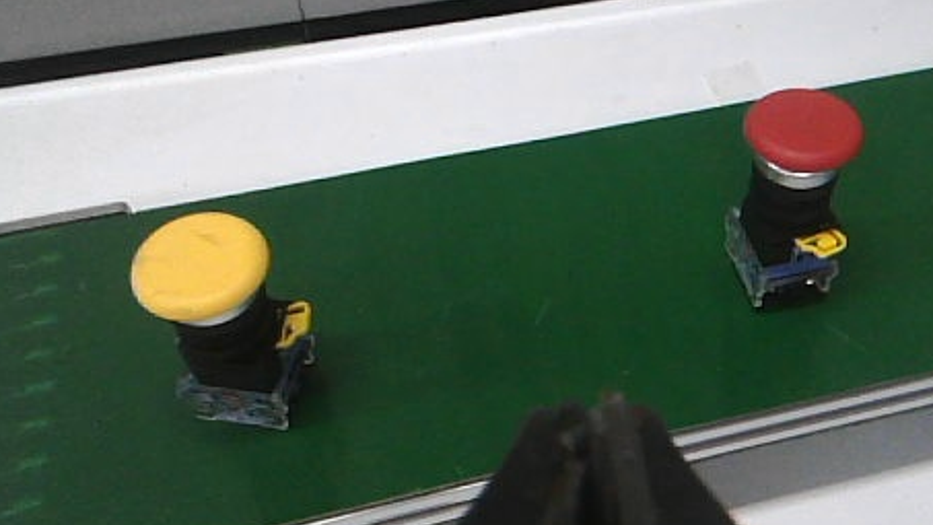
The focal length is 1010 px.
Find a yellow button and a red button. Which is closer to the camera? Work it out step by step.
Yellow button: at (202, 262), depth ≈ 29.3 cm
Red button: at (798, 128), depth ≈ 33.3 cm
Compare the depths: 29.3 < 33.3
Closer to the camera: yellow button
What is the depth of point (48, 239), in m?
0.39
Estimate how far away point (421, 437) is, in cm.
33.7
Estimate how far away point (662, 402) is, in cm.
34.8
